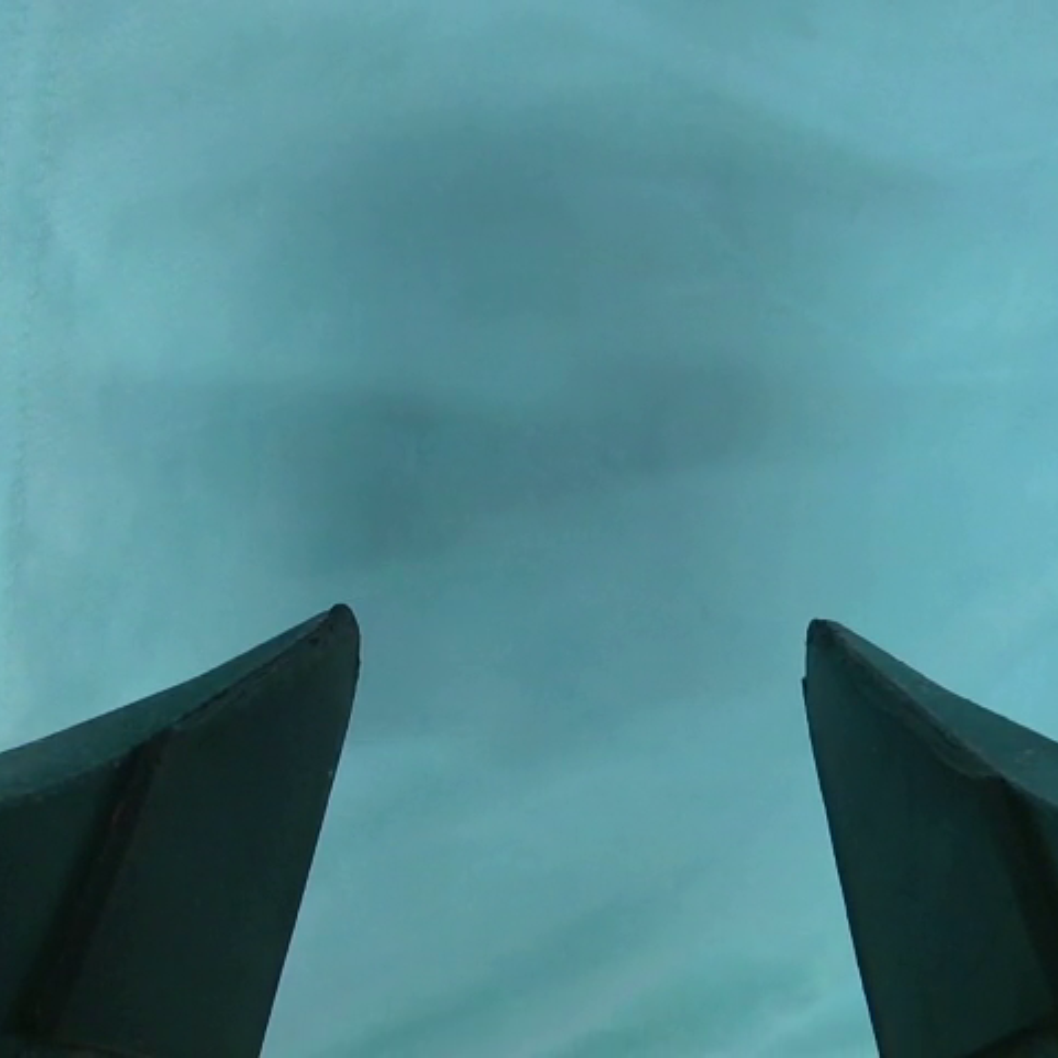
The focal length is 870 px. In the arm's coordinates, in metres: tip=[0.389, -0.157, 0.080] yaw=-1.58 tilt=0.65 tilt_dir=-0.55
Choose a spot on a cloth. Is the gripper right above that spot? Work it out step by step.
Cloth: at (616, 331)
Where the gripper would land: (490, 523)
Error right in the image ≈ 0.031 m
Error up in the image ≈ 0.044 m
Image right, in the arm's axes = (cos(yaw), sin(yaw)) = (cos(-1.58), sin(-1.58)) = (-0.009, -1.000)
Image up, in the arm's axes = (-sin(yaw), cos(yaw)) = (1.000, -0.009)
Move = error right · image right + error up · image up = 0.031 · (-0.009, -1.000) + 0.044 · (1.000, -0.009) = (0.044, -0.031) m
New position = tip + move = (0.389, -0.157) + (0.044, -0.031) = (0.433, -0.188) m
Distance to move = √(0.044² + (-0.031)²) = 0.054 m
Lined up (within 0.02 m)? 0.054 ≥ 0.02, so no
